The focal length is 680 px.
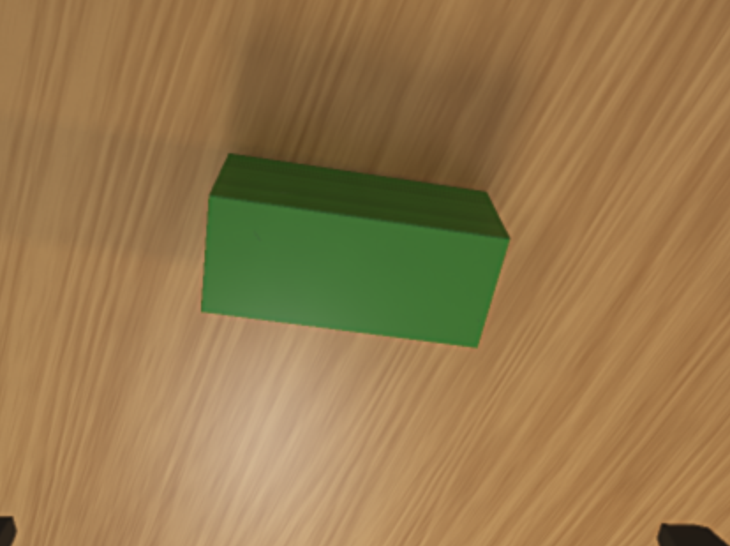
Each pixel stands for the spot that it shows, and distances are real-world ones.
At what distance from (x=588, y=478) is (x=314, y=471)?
109 millimetres

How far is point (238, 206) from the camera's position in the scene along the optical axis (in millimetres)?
176

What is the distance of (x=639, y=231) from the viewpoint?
0.726 ft

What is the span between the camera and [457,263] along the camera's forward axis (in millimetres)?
186

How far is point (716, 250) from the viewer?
22.6 cm

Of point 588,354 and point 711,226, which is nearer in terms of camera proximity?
point 711,226

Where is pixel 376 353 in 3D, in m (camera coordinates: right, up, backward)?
(0.004, -0.029, -0.242)

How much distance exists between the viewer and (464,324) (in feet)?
0.64

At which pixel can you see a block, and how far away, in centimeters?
[351, 250], 18.3 centimeters

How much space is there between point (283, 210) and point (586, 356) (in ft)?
0.43

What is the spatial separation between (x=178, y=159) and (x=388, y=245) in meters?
0.07

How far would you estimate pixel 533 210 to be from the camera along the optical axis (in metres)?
0.22

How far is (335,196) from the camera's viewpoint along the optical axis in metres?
0.19

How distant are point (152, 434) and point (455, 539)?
134 millimetres

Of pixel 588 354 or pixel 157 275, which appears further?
pixel 588 354

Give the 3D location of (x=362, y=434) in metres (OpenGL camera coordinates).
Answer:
(-0.001, -0.062, -0.259)

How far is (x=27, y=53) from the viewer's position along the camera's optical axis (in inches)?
7.44

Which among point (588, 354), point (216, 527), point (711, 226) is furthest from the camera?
point (216, 527)
